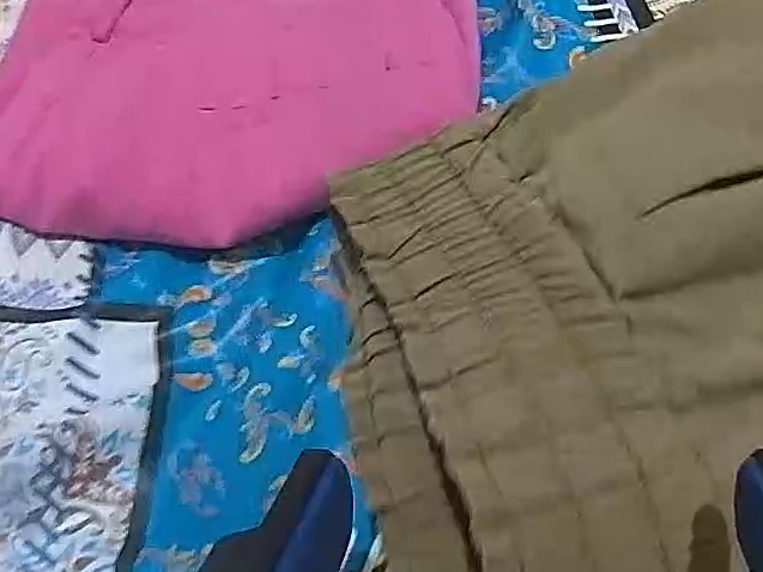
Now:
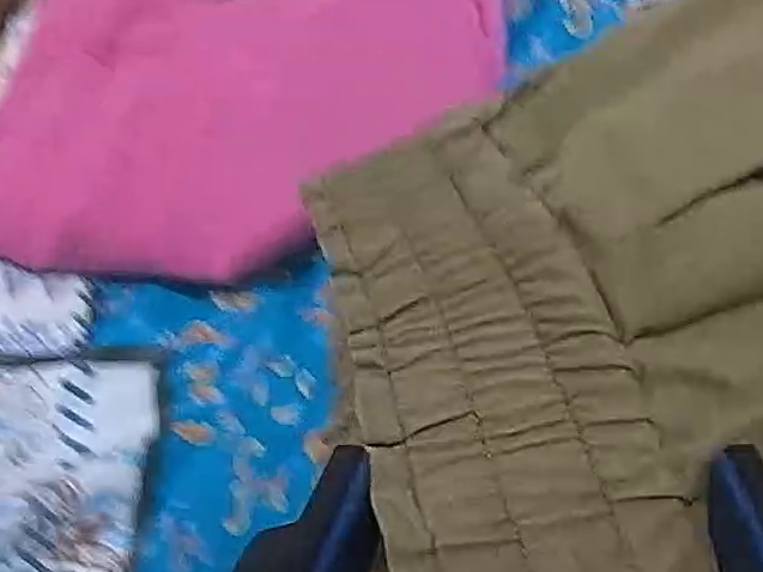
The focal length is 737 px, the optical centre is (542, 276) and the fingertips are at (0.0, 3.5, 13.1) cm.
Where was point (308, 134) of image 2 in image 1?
[300, 121]
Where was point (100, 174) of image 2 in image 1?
[100, 146]
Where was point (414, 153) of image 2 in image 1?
[425, 157]
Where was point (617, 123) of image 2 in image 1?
[591, 131]
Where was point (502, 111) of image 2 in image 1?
[498, 124]
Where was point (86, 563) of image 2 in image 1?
[97, 499]
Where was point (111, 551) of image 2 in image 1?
[121, 488]
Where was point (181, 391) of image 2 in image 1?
[180, 346]
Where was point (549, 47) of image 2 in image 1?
[522, 61]
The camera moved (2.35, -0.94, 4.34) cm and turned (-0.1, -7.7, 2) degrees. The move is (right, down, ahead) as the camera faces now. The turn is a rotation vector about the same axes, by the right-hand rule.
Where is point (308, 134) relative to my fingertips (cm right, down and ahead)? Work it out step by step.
Match in image 1: (300, 121)
Lens distortion: large, but it mostly cancels out here
Without the rotation = (300, 121) rotated by (0.1, 7.7, -2) degrees = (401, 132)
Parallax in x = 401 − 308 = 93 px
Pixels from centre = 401 − 542 = -141 px
Depth = (focal length × move right − pixels from centre × move ahead) / parallax = (737 × 2.35 − (-141) × 4.34) / 93 = (1731.95 − (-611.94)) / 93 = 2343.89 / 93 = 25.2 cm
Right of the camera ≈ -8.4 cm
Down from the camera ≈ -5.1 cm
Offset = (right, down, depth) − fingertips = (-8.4, -5.1, 25.2) − (0.0, 3.5, 13.1) = (-8.4, -8.6, 12.1) cm
If I closed now, would that point be between the fingertips? no
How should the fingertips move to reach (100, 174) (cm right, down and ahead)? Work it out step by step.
Match in image 1: (100, 146)
Lens distortion: large, but it mostly cancels out here
Without the rotation = (100, 146) rotated by (0.1, 7.7, -2) degrees = (221, 166)
Parallax in x = 221 − 100 = 121 px
Pixels from centre = 221 − 542 = -321 px
Depth = (focal length × move right − pixels from centre × move ahead) / parallax = (737 × 2.35 − (-321) × 4.34) / 121 = (1731.95 − (-1393.14)) / 121 = 3125.09 / 121 = 25.8 cm
Right of the camera ≈ -18.0 cm
Down from the camera ≈ -4.1 cm
Offset = (right, down, depth) − fingertips = (-18.0, -4.1, 25.8) − (0.0, 3.5, 13.1) = (-18.0, -7.6, 12.7) cm
If I closed now, would that point be between the fingertips? no
